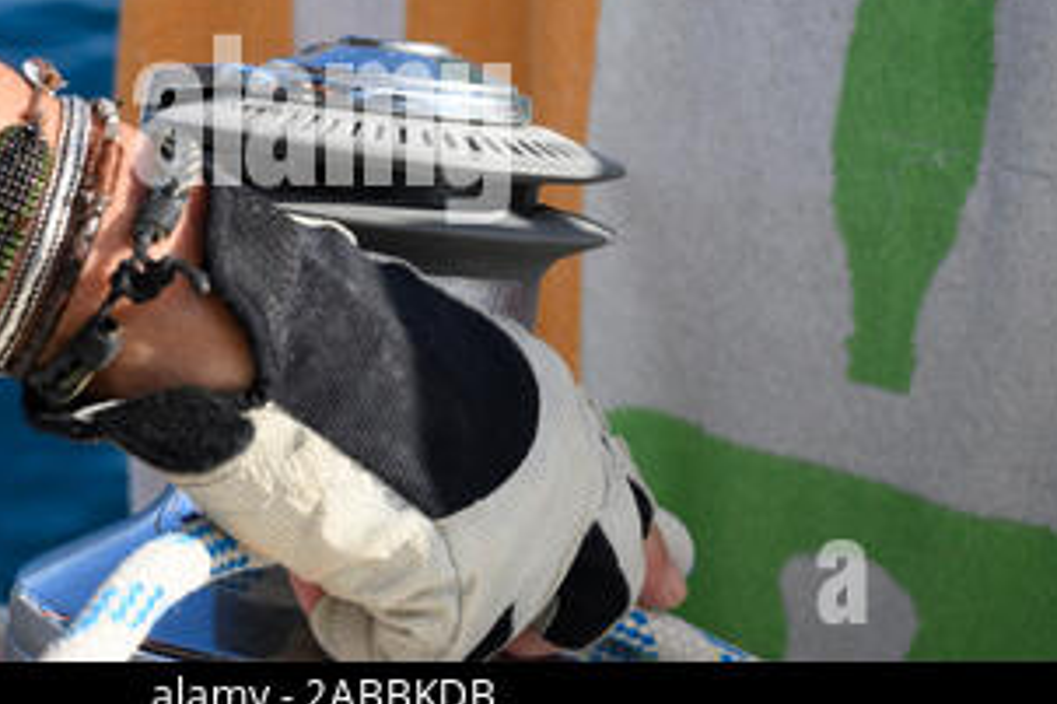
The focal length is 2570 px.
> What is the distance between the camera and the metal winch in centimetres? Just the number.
65.4
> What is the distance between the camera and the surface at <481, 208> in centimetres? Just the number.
66.0
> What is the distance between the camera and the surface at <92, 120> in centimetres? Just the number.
64.3
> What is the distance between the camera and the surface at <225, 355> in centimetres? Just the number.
62.1
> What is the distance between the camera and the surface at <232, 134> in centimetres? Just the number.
65.3
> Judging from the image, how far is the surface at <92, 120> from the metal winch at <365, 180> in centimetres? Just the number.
7.1
